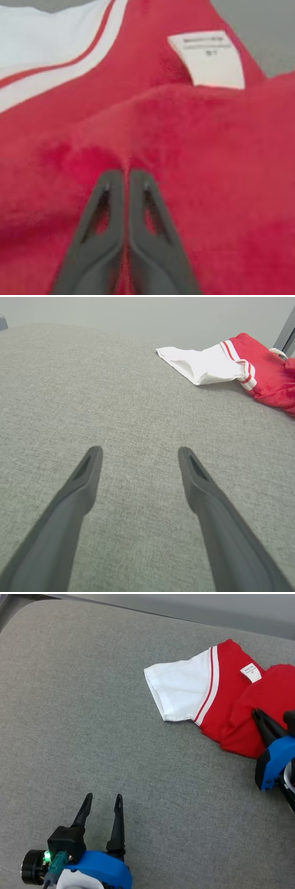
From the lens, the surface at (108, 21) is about 22 centimetres away.
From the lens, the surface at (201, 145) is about 15 centimetres away.
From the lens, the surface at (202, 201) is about 13 centimetres away.
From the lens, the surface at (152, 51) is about 20 centimetres away.
